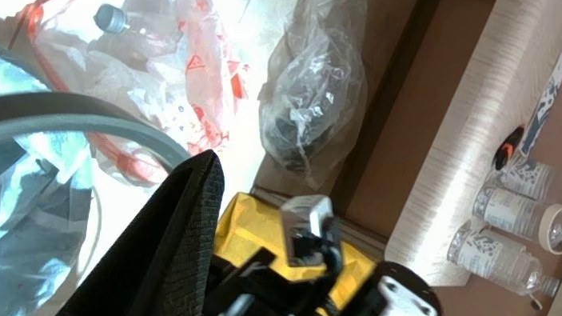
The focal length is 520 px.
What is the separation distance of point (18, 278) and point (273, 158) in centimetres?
63.9

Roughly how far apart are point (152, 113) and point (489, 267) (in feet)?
1.84

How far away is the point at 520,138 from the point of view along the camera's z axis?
91.4cm

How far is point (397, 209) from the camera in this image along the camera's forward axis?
3.869 ft

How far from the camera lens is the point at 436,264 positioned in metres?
0.81

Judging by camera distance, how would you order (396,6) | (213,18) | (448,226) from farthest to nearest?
(396,6) → (448,226) → (213,18)

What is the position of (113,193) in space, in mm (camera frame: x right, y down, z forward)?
(-250, 56, 833)

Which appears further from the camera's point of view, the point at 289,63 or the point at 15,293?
the point at 289,63

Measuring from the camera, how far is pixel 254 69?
904 mm

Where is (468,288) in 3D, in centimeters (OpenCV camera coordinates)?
(39.0, 27.4, 103.1)

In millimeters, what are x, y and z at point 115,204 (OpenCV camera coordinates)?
(-249, 74, 840)

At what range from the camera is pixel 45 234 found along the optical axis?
41.1 centimetres

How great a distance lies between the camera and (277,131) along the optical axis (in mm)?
951

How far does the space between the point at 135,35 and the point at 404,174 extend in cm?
72.9

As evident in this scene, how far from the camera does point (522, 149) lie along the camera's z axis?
98.2 centimetres

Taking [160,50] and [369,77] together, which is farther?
[369,77]

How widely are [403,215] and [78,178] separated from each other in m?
0.49

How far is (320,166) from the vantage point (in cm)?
101.0

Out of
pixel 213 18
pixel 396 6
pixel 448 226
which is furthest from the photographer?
pixel 396 6

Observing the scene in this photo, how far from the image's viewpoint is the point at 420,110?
121.0 cm

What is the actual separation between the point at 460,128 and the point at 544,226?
8.70 inches

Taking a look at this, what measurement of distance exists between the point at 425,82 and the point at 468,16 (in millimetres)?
183

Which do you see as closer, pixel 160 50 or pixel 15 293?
pixel 15 293
